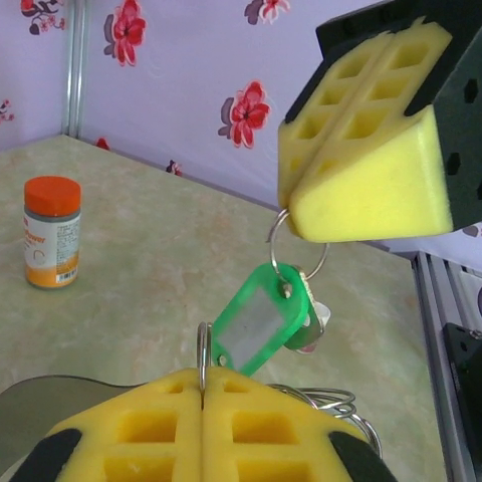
If I nudge the bottle located at (51,196) closer to the green key located at (276,318), which way does it travel in the photo, left or right?
A) right
B) left

A) right

If a sensor reports each object's distance from the lens in meters, which reading would be higher, the green key located at (276,318) or the bottle located at (51,196)?
A) the bottle
B) the green key

A) the bottle

With pixel x growing to the right, is the x of the bottle located at (51,196) minus the x of the green key located at (276,318) negative or positive?
A) positive
B) negative

B) negative

Does the bottle located at (51,196) fail to be nearer the lens than the green key located at (276,318)?
A) yes
B) no

A) yes

